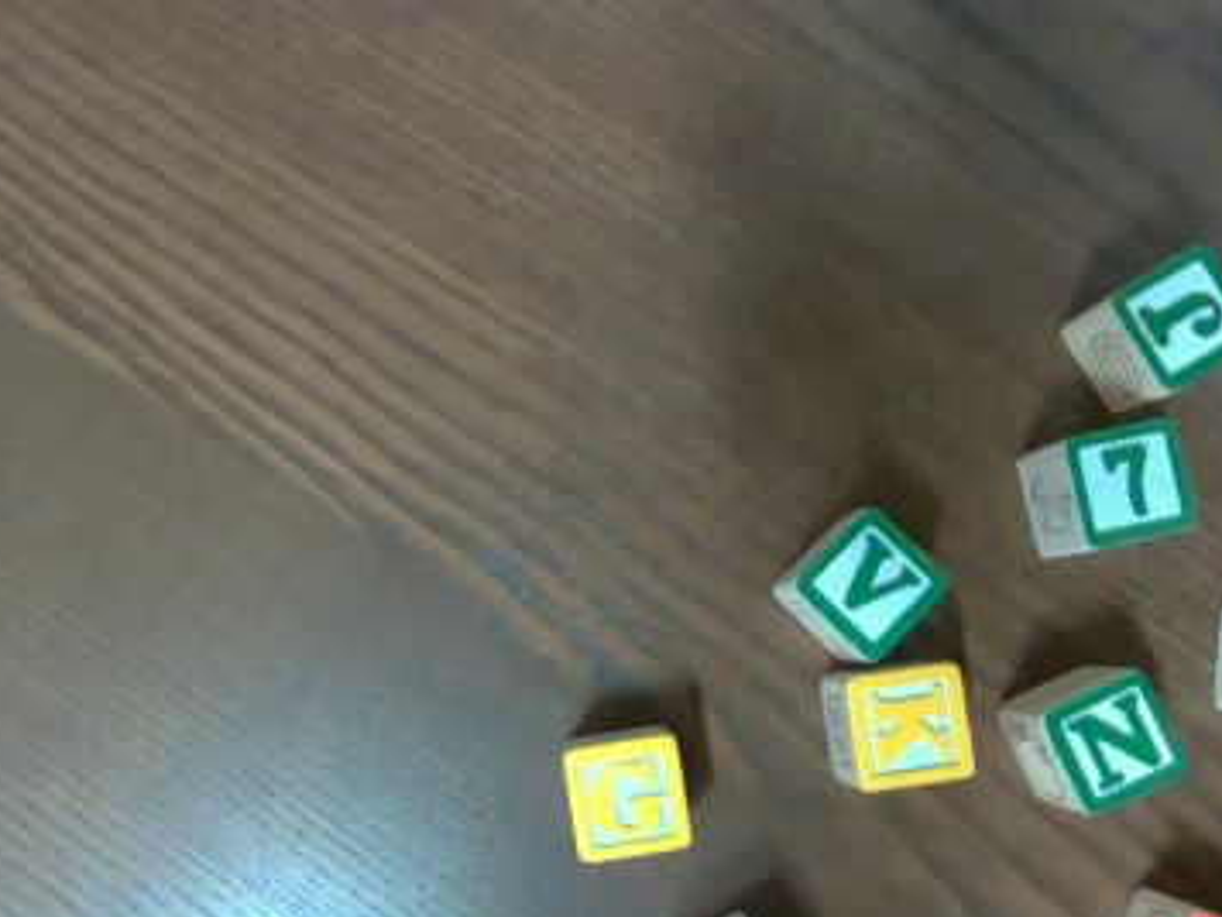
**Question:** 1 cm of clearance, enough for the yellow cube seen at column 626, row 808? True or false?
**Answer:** false

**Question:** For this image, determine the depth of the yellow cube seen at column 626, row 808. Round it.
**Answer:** 29 cm

